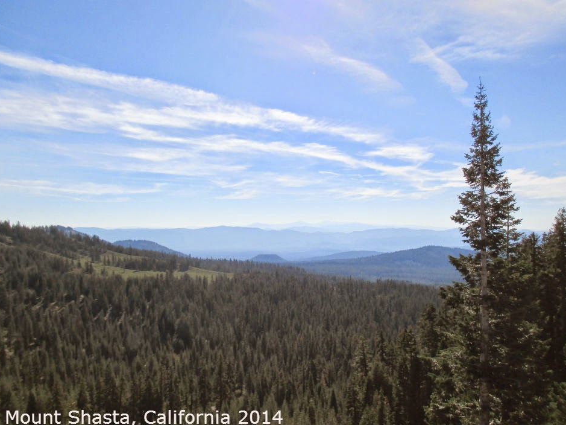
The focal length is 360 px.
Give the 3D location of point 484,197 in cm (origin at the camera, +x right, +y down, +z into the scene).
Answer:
(1143, -87, 2010)

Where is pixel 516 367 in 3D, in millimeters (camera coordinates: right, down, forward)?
(12468, 8261, 18951)

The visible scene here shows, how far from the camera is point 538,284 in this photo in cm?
4230

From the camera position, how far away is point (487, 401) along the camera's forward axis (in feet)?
64.5

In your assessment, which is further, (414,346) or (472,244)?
(414,346)

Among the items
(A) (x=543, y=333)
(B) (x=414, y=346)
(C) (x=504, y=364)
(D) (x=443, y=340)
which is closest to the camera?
(C) (x=504, y=364)

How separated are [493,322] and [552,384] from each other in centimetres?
3293

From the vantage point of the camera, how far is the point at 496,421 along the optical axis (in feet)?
64.7

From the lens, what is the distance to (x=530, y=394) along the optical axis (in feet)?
62.2

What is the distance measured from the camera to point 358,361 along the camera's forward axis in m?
74.0

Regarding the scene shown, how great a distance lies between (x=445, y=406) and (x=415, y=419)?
157 ft

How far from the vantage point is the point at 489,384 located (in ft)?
64.6

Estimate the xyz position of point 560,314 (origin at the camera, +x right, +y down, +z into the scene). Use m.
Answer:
(34.87, 12.70, 44.39)

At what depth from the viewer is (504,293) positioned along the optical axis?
63.2 feet

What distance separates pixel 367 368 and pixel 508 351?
61875 mm

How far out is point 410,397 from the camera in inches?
2427

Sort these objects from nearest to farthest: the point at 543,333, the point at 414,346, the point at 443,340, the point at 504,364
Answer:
the point at 504,364
the point at 443,340
the point at 543,333
the point at 414,346

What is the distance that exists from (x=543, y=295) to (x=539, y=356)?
72.3 ft

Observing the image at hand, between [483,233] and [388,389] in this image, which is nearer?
[483,233]

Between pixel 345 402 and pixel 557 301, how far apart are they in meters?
47.3

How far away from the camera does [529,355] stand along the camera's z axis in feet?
63.6

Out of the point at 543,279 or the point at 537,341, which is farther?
the point at 543,279

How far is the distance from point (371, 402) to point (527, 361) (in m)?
59.5
